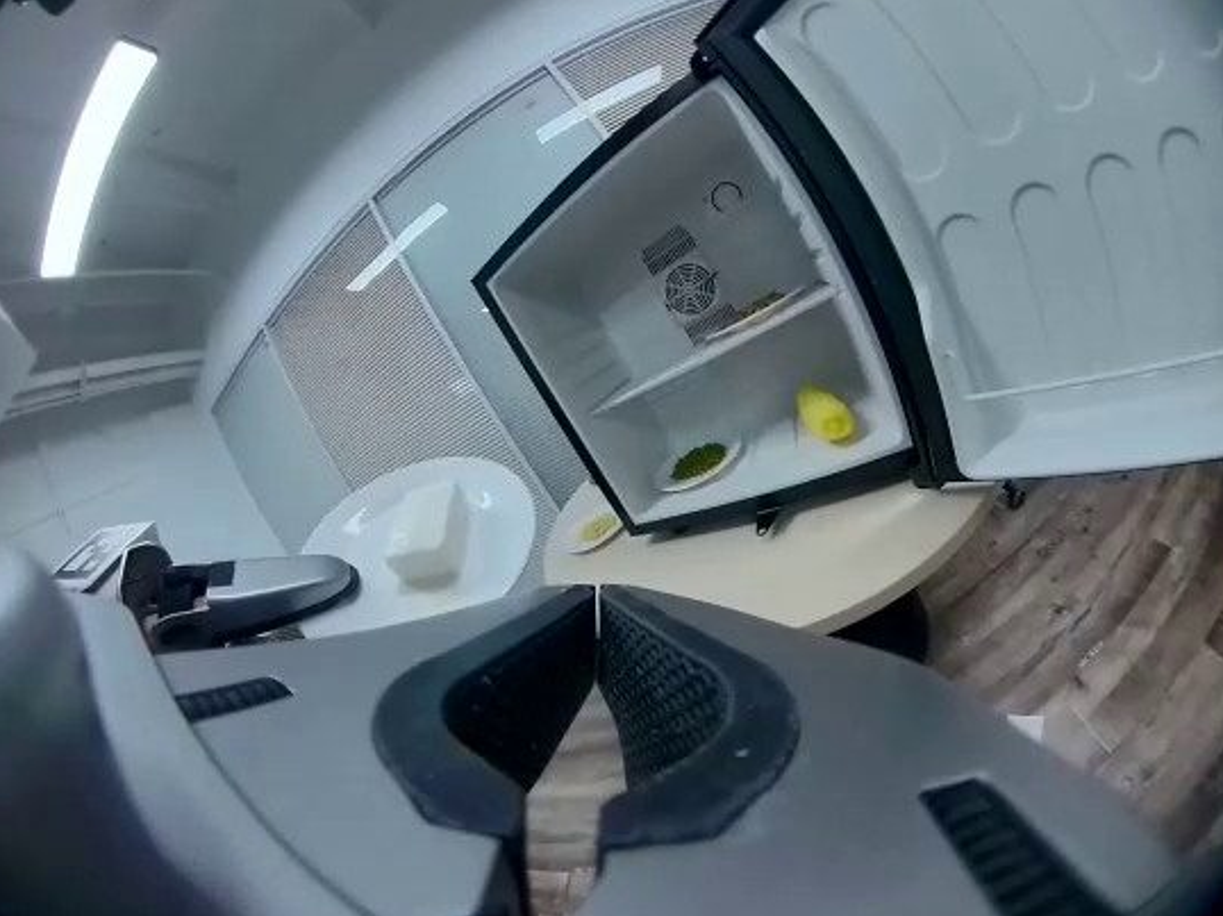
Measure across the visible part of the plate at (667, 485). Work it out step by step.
Physical size ≈ 14.1 cm
Edge pixels: (657, 484), (741, 442)
Size in the image = √((741 - 657)² + (484 - 442)²) = 94 px
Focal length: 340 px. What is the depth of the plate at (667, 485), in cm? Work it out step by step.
Distance = focal length · physical size / size in the image = 340 · 14.1 / 94 = 51.0 cm
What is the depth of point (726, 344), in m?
0.369
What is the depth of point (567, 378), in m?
0.484
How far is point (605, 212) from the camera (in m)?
0.406
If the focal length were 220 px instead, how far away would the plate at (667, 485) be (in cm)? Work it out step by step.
Distance = focal length · physical size / size in the image = 220 · 14.1 / 94 = 33.0 cm
